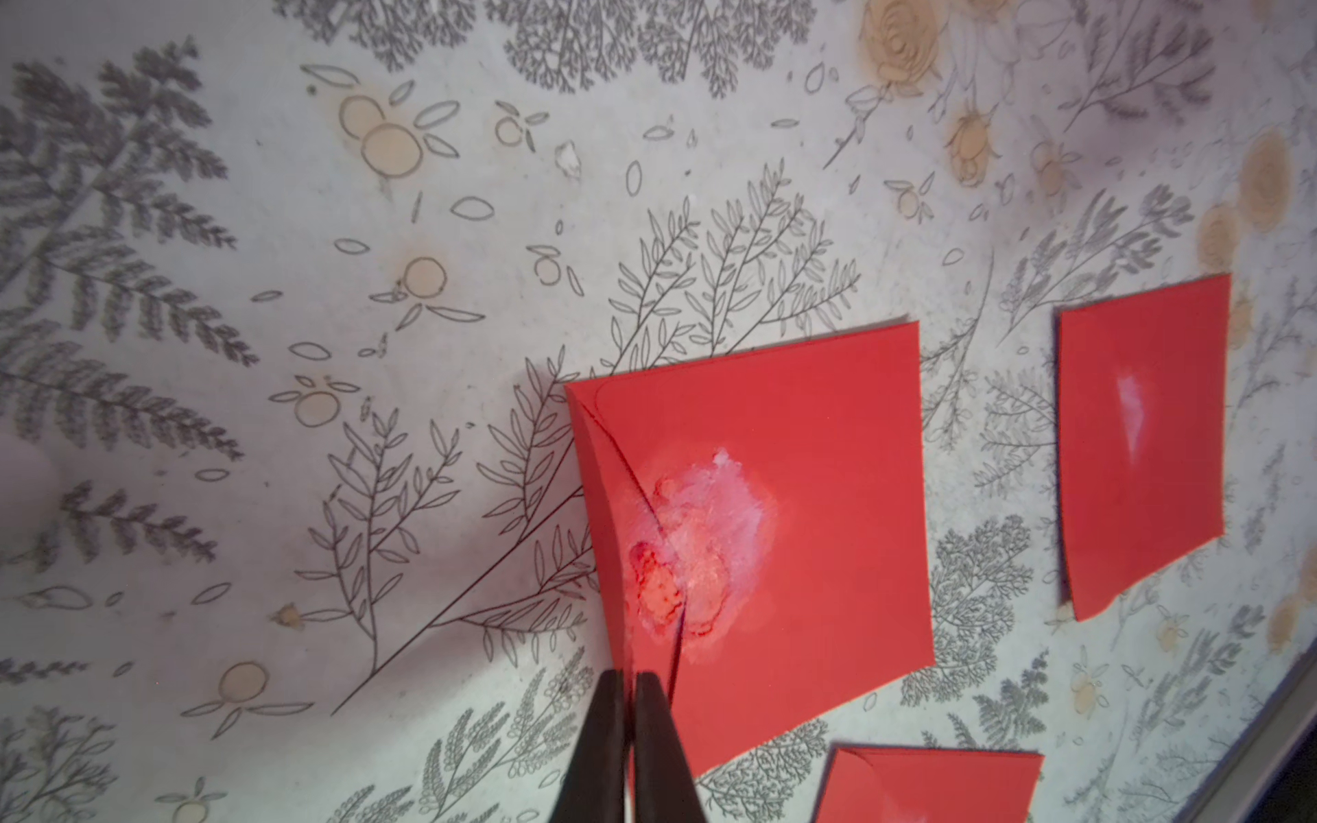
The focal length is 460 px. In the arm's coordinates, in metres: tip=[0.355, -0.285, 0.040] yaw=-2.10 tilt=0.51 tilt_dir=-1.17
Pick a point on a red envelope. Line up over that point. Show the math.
Red envelope: pixel (752, 461)
Spot straight below the gripper: (618, 642)
Error right in the image: about 0.037 m
Error up in the image: about 0.039 m
Image right, in the arm's axes = (cos(yaw), sin(yaw)) = (cos(-2.10), sin(-2.10)) = (-0.505, -0.863)
Image up, in the arm's axes = (-sin(yaw), cos(yaw)) = (0.863, -0.505)
Move = error right * image right + error up * image up = 0.037 * (-0.505, -0.863) + 0.039 * (0.863, -0.505) = (0.015, -0.052) m
Goal = tip + move = (0.355, -0.285) + (0.015, -0.052) = (0.370, -0.337) m
Distance to move = sqrt(0.015^2 + (-0.052)^2) = 0.054 m
Already lined up (within 0.02 m)? 0.054 >= 0.02, so no
